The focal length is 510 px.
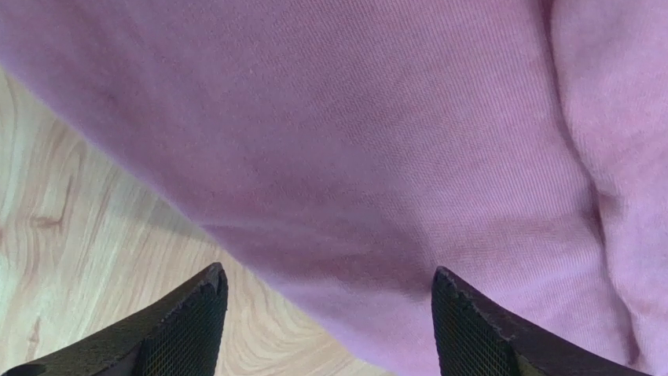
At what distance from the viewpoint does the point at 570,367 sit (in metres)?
0.076

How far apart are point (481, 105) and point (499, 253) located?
0.054 meters

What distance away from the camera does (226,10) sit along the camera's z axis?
0.107 metres

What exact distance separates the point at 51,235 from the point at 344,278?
0.092 meters

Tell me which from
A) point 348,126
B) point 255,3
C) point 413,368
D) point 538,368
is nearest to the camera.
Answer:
point 538,368

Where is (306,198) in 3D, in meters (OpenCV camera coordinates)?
(-0.008, 0.003, 0.141)

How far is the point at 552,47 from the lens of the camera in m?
0.116

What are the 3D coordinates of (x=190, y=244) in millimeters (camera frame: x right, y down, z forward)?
(-45, 18, 158)

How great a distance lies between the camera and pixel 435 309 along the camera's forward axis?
140 mm

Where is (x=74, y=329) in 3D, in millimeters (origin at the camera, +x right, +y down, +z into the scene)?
(-101, 55, 193)

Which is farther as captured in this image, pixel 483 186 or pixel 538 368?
pixel 483 186

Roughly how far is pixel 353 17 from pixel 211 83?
0.117ft

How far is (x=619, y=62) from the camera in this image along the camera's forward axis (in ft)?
0.377

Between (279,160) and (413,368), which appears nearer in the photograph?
(279,160)

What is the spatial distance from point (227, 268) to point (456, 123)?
8.7 centimetres

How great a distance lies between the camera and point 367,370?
21.2 centimetres

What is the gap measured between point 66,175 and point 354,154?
7.9cm

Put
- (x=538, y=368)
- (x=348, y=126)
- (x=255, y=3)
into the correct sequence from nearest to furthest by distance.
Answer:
(x=538, y=368)
(x=255, y=3)
(x=348, y=126)

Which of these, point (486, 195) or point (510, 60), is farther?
point (486, 195)

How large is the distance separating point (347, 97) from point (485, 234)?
0.062 m

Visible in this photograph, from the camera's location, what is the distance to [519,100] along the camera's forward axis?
0.124 metres

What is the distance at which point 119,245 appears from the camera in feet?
0.520

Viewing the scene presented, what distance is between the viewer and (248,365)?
0.211 meters
